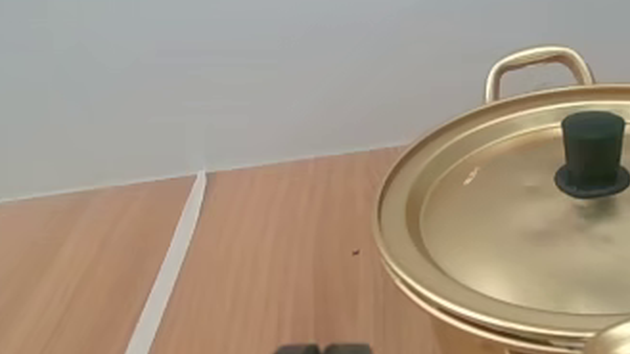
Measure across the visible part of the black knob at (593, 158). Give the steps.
Physical span ≈ 3.1 cm
Opposite edges: (593, 111), (593, 198)
Apparent span = 198 − 111 = 87 px
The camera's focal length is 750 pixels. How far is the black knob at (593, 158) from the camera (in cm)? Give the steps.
Depth = focal length × physical span / apparent span = 750 × 3.1 / 87 = 26.7 cm
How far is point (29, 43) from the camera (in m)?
0.454
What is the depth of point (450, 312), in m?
0.239
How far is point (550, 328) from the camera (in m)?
0.221
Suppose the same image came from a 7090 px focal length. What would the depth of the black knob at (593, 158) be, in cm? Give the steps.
Depth = focal length × physical span / apparent span = 7090 × 3.1 / 87 = 252.6 cm
